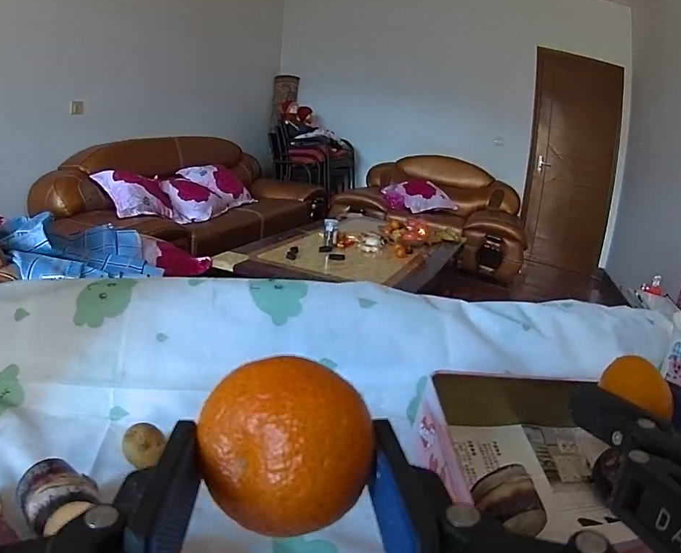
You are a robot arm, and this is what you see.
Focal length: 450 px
### Tell me whether the spot at pixel (131, 402) is closer to the camera than the spot at pixel (622, 330). Reply YES or NO.
YES

### Give me the range from the camera to the spot at pixel (133, 265). (in cm)
approx. 128.5 cm

### What's the depth of the spot at pixel (132, 186) in this frame? (in cm)
approx. 219.0 cm

### Would you say the spot at pixel (270, 525) lies more than 4 cm from where the camera is? Reply YES or NO.
YES

### Looking at this photo, is the spot at pixel (264, 495) or the spot at pixel (256, 94) farther from where the picture was taken?
the spot at pixel (256, 94)

### dist the spot at pixel (132, 186) to the spot at pixel (256, 94)? (in cm)
approx. 236.1 cm

### Measure the straight-line distance from the spot at pixel (131, 402) to the spot at pixel (264, 495). (in cm)
approx. 22.0 cm

